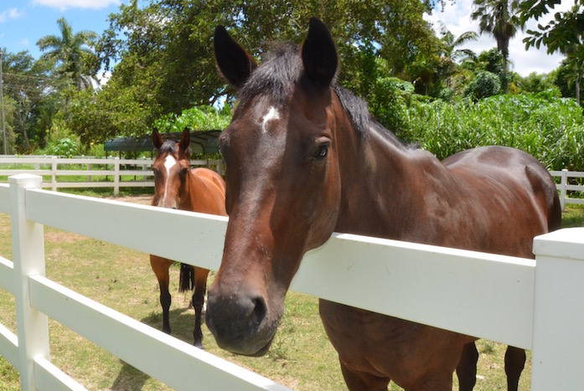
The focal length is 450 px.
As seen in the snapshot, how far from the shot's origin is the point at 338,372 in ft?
12.7

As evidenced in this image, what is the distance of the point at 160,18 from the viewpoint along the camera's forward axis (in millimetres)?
16438

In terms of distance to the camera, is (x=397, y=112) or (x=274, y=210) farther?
(x=397, y=112)

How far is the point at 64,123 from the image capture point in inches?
710

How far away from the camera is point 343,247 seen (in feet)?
4.21

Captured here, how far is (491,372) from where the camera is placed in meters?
3.93

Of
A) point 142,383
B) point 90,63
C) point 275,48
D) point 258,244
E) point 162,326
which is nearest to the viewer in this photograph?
point 258,244

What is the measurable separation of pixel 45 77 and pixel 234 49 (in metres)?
56.7

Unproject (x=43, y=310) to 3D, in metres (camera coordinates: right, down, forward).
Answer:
(-1.39, 0.64, 2.49)

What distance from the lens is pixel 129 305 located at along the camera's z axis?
558cm

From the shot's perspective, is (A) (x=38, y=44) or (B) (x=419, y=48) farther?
(A) (x=38, y=44)

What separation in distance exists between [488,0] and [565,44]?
42.5 m

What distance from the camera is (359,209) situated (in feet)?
5.55

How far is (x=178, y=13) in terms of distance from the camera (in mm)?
16054

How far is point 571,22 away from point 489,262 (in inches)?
265

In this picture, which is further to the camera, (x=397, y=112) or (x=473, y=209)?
(x=397, y=112)

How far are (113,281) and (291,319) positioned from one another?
294cm

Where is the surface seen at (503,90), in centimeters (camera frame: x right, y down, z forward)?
(1649, -825, 3491)

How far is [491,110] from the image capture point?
16.1 m

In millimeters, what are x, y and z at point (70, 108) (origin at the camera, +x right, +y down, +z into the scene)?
(-8044, -3169, 16118)

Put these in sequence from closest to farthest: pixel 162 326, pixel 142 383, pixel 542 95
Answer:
pixel 142 383 → pixel 162 326 → pixel 542 95

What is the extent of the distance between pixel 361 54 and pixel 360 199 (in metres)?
14.4

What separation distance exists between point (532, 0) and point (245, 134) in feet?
21.5
